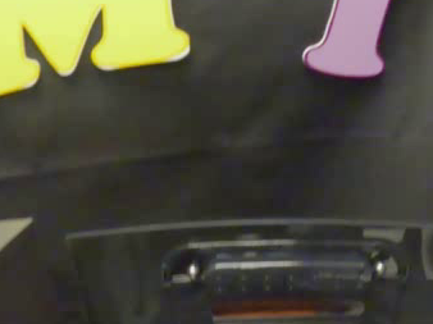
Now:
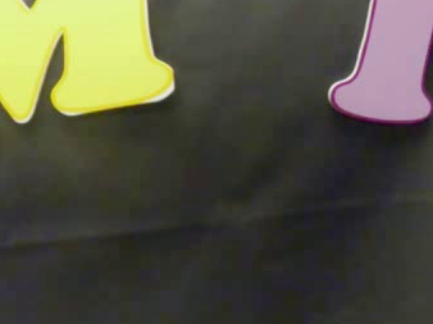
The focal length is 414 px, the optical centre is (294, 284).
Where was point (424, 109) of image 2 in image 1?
[378, 67]
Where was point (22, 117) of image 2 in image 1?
[65, 70]
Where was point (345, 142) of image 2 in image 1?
[316, 91]
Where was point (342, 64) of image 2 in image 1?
[316, 33]
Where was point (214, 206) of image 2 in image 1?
[215, 137]
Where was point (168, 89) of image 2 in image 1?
[185, 50]
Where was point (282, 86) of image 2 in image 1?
[270, 49]
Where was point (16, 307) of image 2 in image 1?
[45, 224]
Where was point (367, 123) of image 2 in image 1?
[332, 77]
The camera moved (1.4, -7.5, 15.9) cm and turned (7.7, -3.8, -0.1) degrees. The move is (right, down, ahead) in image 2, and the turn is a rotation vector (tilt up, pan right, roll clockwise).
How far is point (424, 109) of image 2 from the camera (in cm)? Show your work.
In image 1: (378, 67)
Lens distortion: too large to triangulate
Depth ≈ 44.5 cm
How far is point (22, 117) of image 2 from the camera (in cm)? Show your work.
In image 1: (65, 70)
Lens distortion: too large to triangulate
Depth ≈ 37.5 cm
